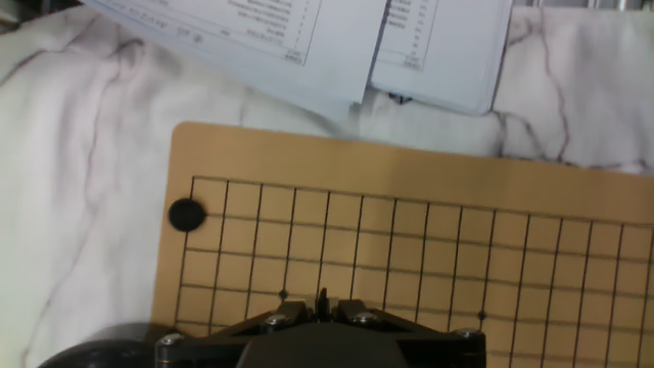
How far from the camera would you say point column 181, row 233 is? Answer: 303 mm.
Point column 139, row 106 and point column 540, row 239: distance? Answer: 280 mm.
Estimate depth: point column 540, row 239. Answer: 313 mm.
Tell me if point column 301, row 178 is beyond 700 mm from the camera. True or false? Answer: False.
